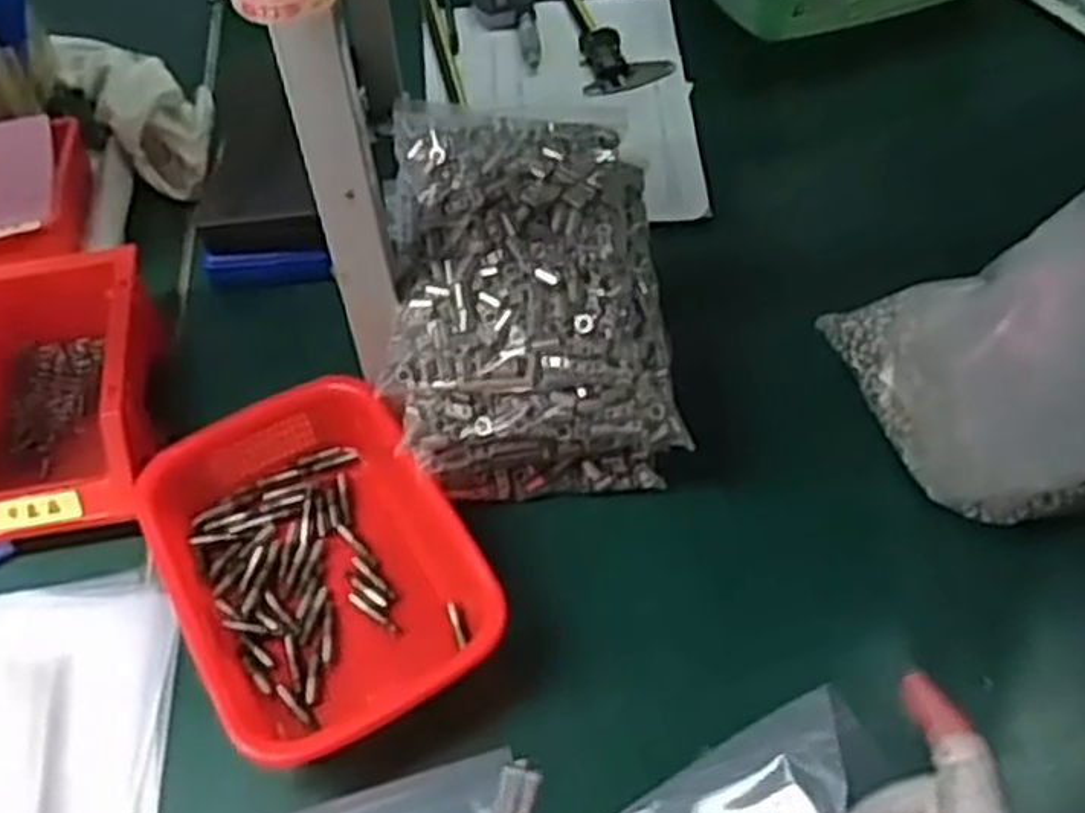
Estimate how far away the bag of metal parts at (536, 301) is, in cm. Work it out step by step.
Endpoints: (513, 113), (513, 502)
Actual size ≈ 24.9 cm
Size in pixels = 502 - 113 = 389 px
Focal length ≈ 1120 px
Depth = focal length × actual size / size in pixels = 1120 × 24.9 / 389 = 71.7 cm
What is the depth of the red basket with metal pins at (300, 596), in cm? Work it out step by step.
Endpoints: (229, 415), (386, 726)
Actual size ≈ 20.2 cm
Size in pixels = √((386 - 229)² + (726 - 415)²) = 348 px
Depth = focal length × actual size / size in pixels = 1120 × 20.2 / 348 = 65.0 cm
